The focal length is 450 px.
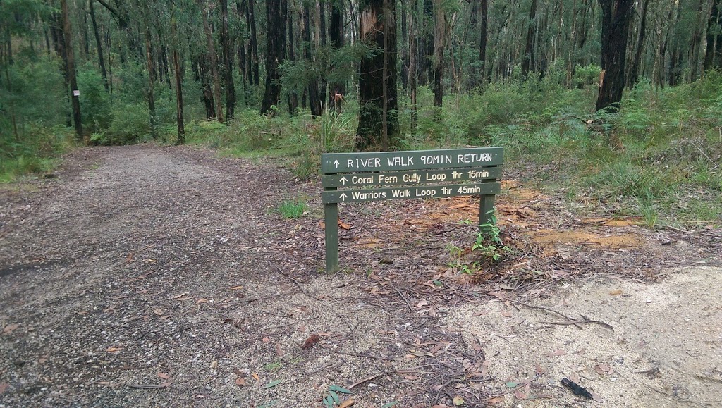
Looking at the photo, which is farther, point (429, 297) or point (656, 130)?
point (656, 130)

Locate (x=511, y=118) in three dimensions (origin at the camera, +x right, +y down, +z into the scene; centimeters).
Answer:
(490, -280, 1480)

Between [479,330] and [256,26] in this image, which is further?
[256,26]

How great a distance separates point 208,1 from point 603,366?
31511mm

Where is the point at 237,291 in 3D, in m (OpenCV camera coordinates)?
(-1.18, 0.83, 4.34)

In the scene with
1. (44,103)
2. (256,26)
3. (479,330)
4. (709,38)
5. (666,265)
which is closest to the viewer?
(479,330)

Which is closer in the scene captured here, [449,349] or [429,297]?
[449,349]

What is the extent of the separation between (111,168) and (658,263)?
42.0 ft

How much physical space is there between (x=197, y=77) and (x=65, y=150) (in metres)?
26.2

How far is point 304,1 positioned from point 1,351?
48.3ft

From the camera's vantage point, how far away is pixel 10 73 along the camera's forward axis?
1324cm

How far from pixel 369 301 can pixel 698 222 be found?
3899 mm

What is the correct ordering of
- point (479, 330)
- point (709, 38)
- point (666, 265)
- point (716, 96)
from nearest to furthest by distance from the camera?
point (479, 330) < point (666, 265) < point (716, 96) < point (709, 38)

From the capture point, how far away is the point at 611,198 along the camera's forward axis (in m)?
6.03

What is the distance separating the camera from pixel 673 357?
2832 millimetres

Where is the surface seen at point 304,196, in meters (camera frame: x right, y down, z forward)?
(-1.00, -0.14, 8.12)

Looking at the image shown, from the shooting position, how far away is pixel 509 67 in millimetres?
49344

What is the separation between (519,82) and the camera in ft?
64.2

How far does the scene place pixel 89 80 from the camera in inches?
935

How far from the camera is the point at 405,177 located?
4.28 m

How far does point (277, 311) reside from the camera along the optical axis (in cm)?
386

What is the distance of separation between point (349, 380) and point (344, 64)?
7477mm

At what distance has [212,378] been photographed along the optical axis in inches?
116
